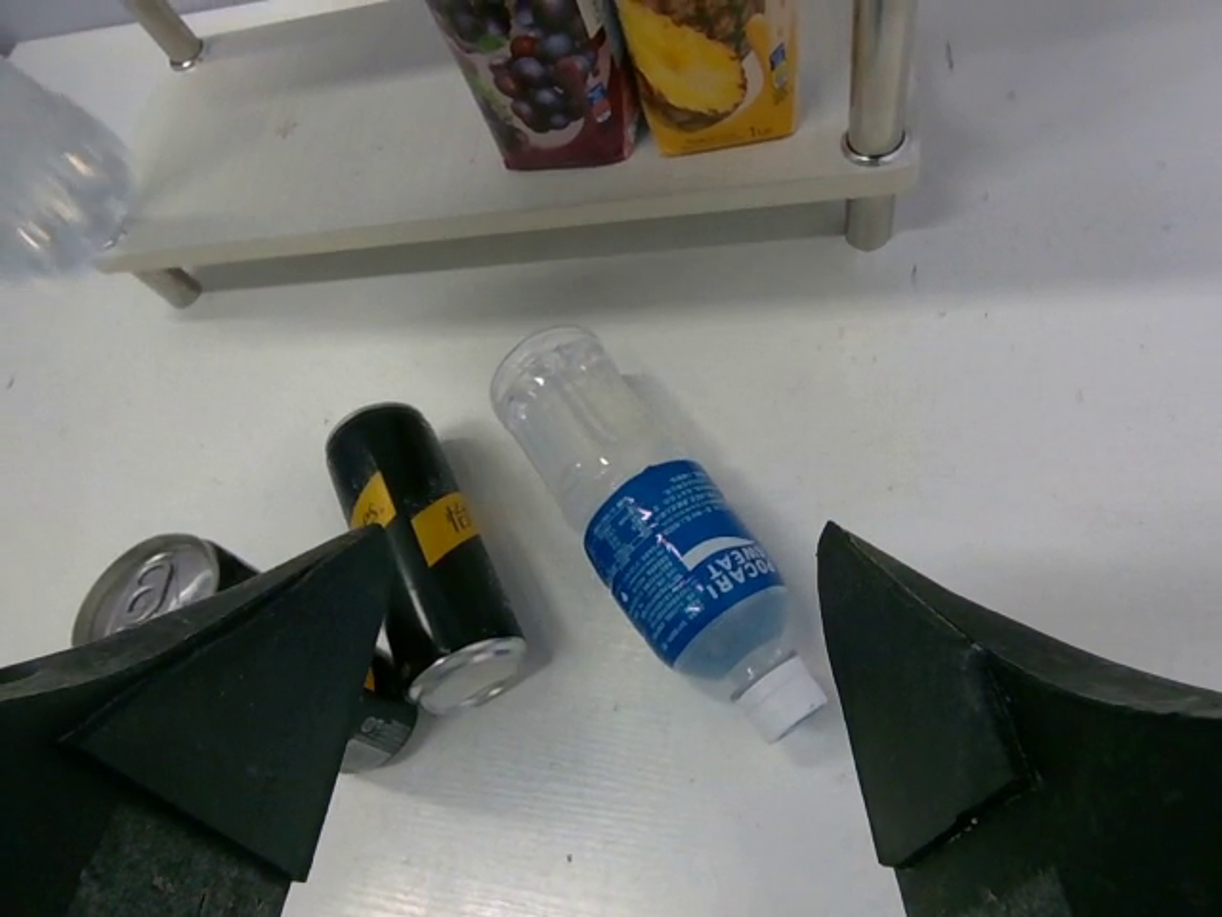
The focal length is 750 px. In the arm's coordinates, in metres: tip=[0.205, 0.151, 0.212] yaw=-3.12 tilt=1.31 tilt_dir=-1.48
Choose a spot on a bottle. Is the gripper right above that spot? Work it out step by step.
Bottle: at (673, 553)
Spot straight below the gripper: (726, 670)
Offset right in the picture: about -0.016 m
Offset up in the picture: about 0.043 m
Picture right, in the arm's axes = (cos(yaw), sin(yaw)) = (cos(-3.12), sin(-3.12)) = (-1.000, -0.022)
Picture up, in the arm's axes = (-sin(yaw), cos(yaw)) = (0.022, -1.000)
Move = offset right * picture right + offset up * picture up = -0.016 * (-1.000, -0.022) + 0.043 * (0.022, -1.000) = (0.017, -0.043) m
Target = tip + move = (0.205, 0.151) + (0.017, -0.043) = (0.222, 0.108) m
Distance to move = sqrt(0.017^2 + (-0.043)^2) = 0.046 m
Lined up (within 0.02 m)? 0.046 >= 0.02, so no
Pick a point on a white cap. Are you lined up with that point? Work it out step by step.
White cap: at (787, 696)
Spot straight below the gripper: (726, 670)
Offset right in the picture: about 0.023 m
Offset up in the picture: about -0.009 m
Picture right, in the arm's axes = (cos(yaw), sin(yaw)) = (cos(-3.12), sin(-3.12)) = (-1.000, -0.022)
Picture up, in the arm's axes = (-sin(yaw), cos(yaw)) = (0.022, -1.000)
Move = offset right * picture right + offset up * picture up = 0.023 * (-1.000, -0.022) + (-0.009) * (0.022, -1.000) = (-0.023, 0.008) m
Target = tip + move = (0.205, 0.151) + (-0.023, 0.008) = (0.182, 0.159) m
Distance to move = sqrt((-0.023)^2 + 0.008^2) = 0.024 m
Lined up (within 0.02 m)? 0.024 >= 0.02, so no
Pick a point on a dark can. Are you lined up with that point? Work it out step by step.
Dark can: at (451, 625)
Spot straight below the gripper: (726, 670)
Offset right in the picture: about -0.115 m
Offset up in the picture: about 0.021 m
Picture right, in the arm's axes = (cos(yaw), sin(yaw)) = (cos(-3.12), sin(-3.12)) = (-1.000, -0.022)
Picture up, in the arm's axes = (-sin(yaw), cos(yaw)) = (0.022, -1.000)
Move = offset right * picture right + offset up * picture up = -0.115 * (-1.000, -0.022) + 0.021 * (0.022, -1.000) = (0.115, -0.018) m
Target = tip + move = (0.205, 0.151) + (0.115, -0.018) = (0.320, 0.133) m
Distance to move = sqrt(0.115^2 + (-0.018)^2) = 0.116 m
Lined up (within 0.02 m)? 0.116 >= 0.02, so no
